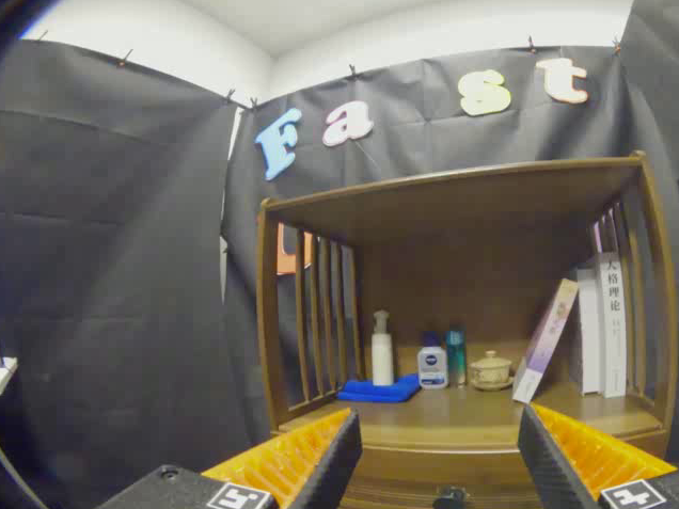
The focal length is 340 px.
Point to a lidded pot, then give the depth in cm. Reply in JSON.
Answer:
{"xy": [490, 371], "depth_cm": 55.0}

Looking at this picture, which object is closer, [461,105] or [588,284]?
[588,284]

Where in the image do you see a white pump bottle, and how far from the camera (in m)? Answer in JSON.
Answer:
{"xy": [382, 348], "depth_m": 0.697}

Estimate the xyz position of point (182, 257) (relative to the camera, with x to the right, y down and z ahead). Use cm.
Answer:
(-62.5, 0.3, 123.5)

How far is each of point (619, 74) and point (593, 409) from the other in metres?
1.451

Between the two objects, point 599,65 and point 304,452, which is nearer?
point 304,452

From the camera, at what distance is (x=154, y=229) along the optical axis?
116.4 centimetres

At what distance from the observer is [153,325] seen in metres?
1.066

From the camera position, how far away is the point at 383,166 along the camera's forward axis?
1.295 meters

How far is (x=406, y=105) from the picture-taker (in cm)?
132.6

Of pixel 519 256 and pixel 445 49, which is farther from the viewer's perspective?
pixel 445 49

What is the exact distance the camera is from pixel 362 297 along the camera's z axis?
2.617ft

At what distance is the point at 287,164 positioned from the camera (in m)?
1.489

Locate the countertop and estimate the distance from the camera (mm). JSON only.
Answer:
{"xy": [486, 415], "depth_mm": 424}

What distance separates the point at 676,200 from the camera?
0.649 m

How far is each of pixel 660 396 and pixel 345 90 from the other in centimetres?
173.9

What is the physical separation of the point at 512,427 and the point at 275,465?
39.9 centimetres

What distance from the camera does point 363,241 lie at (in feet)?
2.522

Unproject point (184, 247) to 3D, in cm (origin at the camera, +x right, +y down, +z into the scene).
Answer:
(-62.4, -4.3, 125.4)

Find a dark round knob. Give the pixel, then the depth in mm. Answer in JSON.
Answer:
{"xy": [449, 500], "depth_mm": 278}

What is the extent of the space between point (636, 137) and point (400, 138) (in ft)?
2.990

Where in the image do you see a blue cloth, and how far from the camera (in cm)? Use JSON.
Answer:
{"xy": [379, 394], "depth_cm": 58.3}
